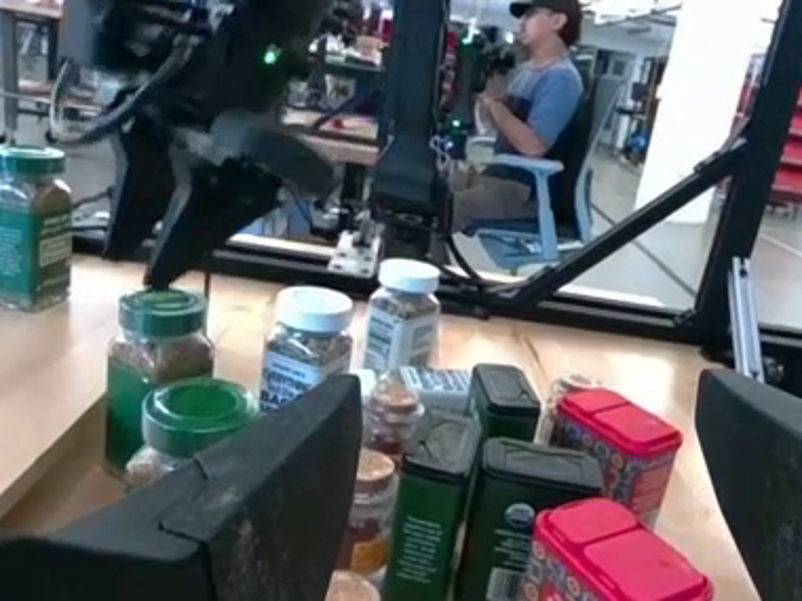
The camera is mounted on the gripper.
Q1. If a marble started at the green box located at (x=537, y=477) and rolled straight toward the right edge of the photo, would it cross the photo's centre line?
[A] yes
[B] no
A1. B

Q2. If the green box located at (x=537, y=477) were pushed a little toward the left edge of the frame, would it get farther from the centre?
[A] yes
[B] no
A2. B

